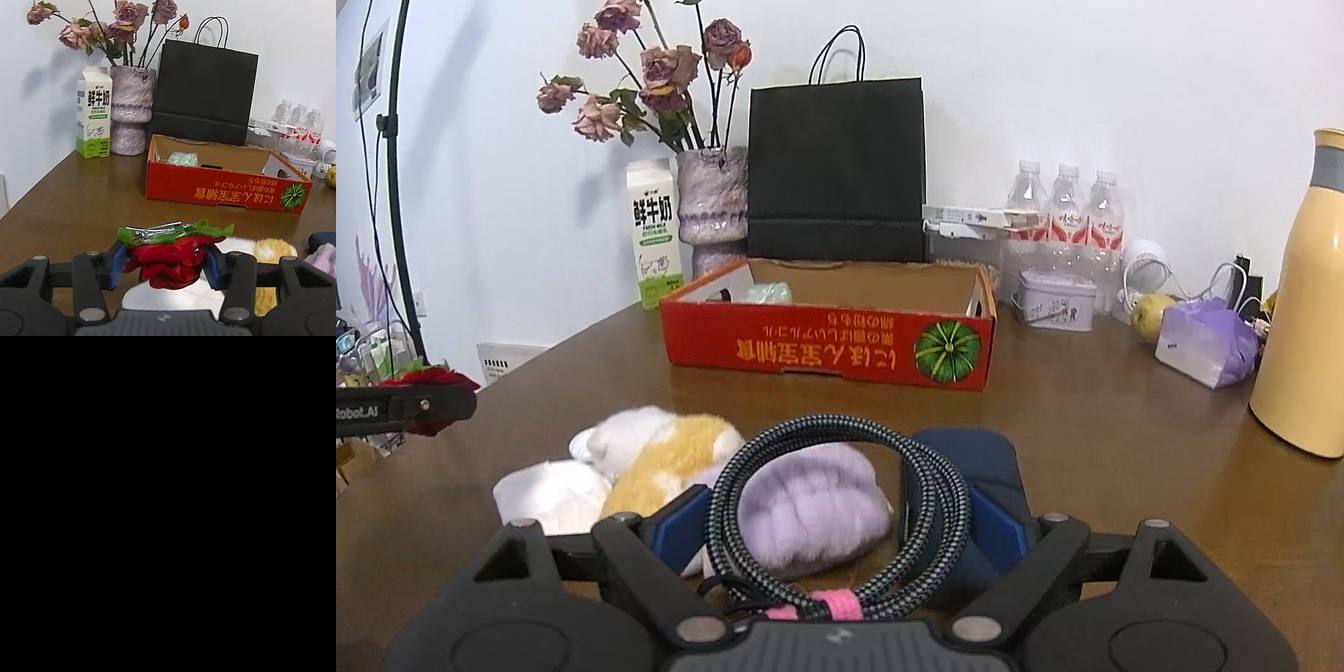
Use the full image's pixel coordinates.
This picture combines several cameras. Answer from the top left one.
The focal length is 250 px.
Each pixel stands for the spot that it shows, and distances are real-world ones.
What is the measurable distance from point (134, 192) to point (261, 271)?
15.07 inches

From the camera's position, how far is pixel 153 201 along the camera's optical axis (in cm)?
43.6

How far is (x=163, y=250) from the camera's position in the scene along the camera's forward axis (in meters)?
0.119

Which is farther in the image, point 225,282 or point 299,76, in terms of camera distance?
point 299,76

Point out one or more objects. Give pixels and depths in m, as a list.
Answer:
- red fabric rose (166, 274): 0.122 m
- brown table (74, 200): 0.405 m

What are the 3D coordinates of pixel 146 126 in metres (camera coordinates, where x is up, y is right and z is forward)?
(0.115, -0.058, 0.674)

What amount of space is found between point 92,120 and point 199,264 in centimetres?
53.8

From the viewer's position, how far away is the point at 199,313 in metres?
0.058

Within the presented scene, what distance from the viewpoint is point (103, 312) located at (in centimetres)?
5.8

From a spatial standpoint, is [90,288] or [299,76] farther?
[299,76]

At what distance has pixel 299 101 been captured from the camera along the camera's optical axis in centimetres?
73.2

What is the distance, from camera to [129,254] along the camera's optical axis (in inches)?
4.97

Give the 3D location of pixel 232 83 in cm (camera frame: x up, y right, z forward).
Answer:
(22.4, 16.9, 61.0)

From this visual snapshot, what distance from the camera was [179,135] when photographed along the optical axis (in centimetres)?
65.6

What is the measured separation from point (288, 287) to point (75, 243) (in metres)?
0.284

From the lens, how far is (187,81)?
2.021ft

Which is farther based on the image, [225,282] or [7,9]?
[7,9]

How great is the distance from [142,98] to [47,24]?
0.447 meters
